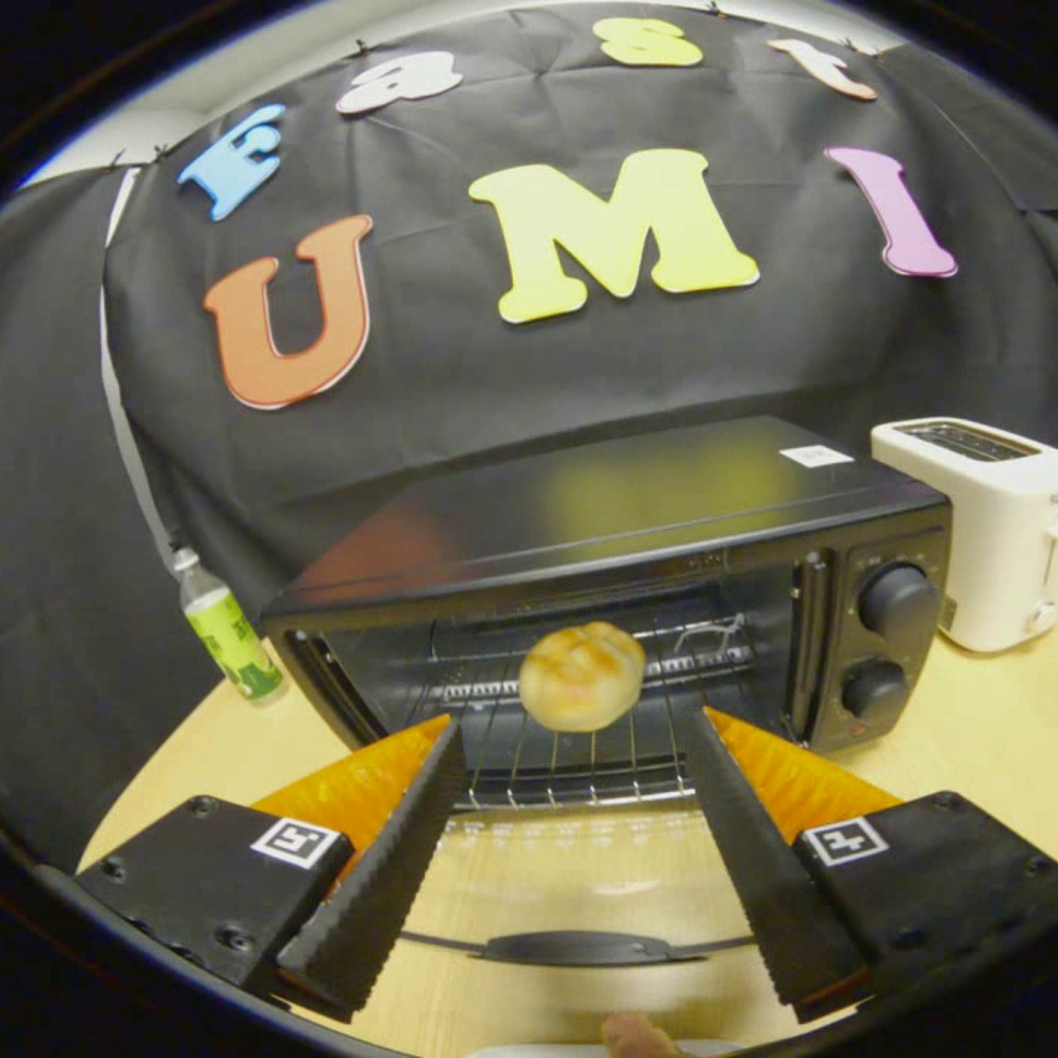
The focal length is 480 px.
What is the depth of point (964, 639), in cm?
27.1
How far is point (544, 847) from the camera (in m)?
0.232
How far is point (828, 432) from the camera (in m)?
0.537
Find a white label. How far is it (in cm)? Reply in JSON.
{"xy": [816, 456], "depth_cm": 22.8}
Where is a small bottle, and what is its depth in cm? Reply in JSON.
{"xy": [227, 625], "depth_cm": 38.1}
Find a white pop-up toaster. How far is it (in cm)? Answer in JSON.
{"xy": [986, 537], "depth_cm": 23.2}
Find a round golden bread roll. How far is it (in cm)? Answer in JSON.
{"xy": [581, 676], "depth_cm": 22.8}
